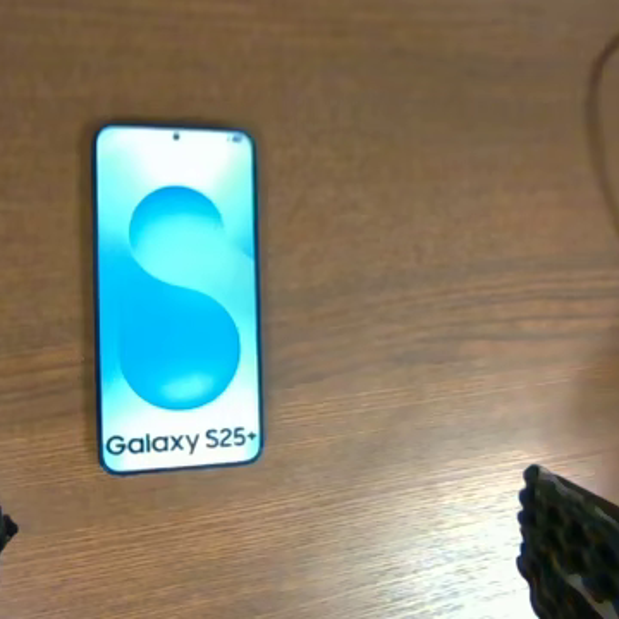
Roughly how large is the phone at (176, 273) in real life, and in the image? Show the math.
Real size ~ 15.7 cm
Edge pixels: (172, 128), (182, 468)
Size in pixels = sqrt((182 - 172)**2 + (468 - 128)**2) = 340 px
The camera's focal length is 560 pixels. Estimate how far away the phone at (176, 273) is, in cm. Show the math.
Distance from the camera = focal length * real size / size in pixels = 560 * 15.7 / 340 = 25.9 cm
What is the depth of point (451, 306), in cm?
30.1
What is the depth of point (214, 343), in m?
0.261
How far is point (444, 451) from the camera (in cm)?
29.7
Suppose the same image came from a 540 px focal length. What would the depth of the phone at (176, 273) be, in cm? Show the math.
Distance from the camera = focal length * real size / size in pixels = 540 * 15.7 / 340 = 24.9 cm
